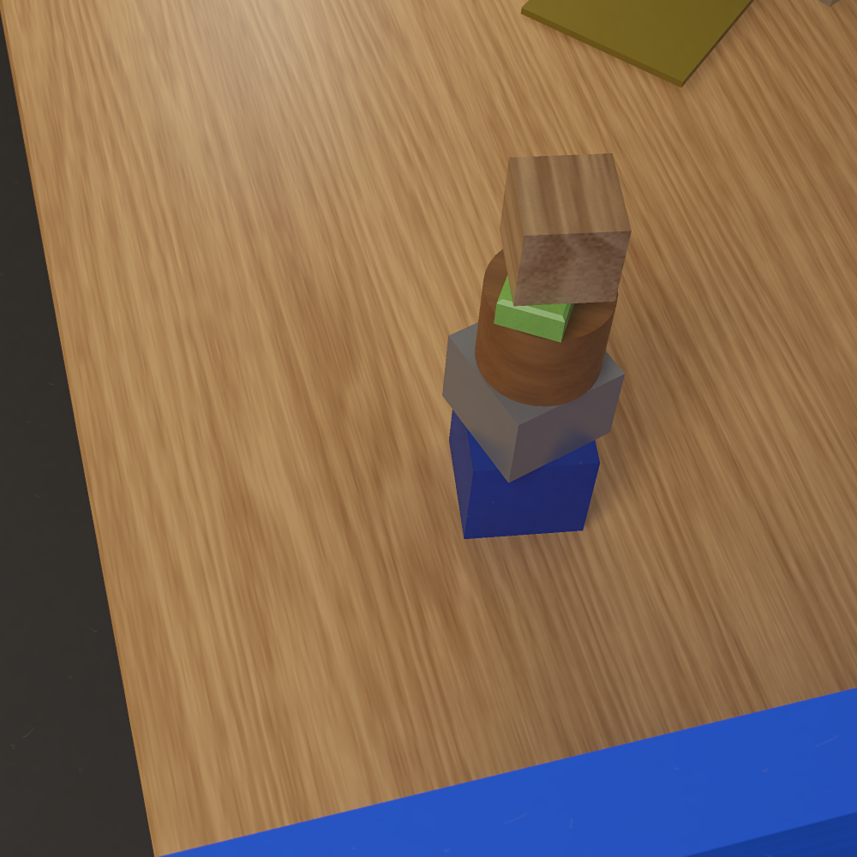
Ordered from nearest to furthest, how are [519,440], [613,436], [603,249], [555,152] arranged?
[603,249] < [519,440] < [613,436] < [555,152]

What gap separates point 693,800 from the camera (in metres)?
0.249

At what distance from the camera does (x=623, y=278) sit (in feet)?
2.515

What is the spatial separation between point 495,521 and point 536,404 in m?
0.080

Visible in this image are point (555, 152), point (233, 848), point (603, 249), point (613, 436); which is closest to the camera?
point (233, 848)

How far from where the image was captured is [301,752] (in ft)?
2.015

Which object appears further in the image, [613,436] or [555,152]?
[555,152]

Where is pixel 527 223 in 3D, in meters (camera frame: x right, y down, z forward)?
(0.034, -0.070, 0.534)

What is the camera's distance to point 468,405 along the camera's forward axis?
2.079 feet

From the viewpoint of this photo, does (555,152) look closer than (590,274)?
No

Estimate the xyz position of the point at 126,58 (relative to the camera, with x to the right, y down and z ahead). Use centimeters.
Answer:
(-16.1, -19.7, 83.8)

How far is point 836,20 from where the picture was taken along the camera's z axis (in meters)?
0.888

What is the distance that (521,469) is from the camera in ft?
2.059

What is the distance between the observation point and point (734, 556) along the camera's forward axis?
0.677 metres

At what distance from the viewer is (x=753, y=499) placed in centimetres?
69.5

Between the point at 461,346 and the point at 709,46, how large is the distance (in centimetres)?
33.2

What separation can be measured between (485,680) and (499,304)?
0.164m

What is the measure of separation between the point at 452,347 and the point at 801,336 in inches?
8.35

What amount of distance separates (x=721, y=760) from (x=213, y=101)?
632 mm

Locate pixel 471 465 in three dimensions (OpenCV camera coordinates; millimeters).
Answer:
(17, 15, 636)

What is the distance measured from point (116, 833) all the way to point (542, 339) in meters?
0.802

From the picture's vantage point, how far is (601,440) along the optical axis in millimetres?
709

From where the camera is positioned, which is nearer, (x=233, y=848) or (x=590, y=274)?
(x=233, y=848)
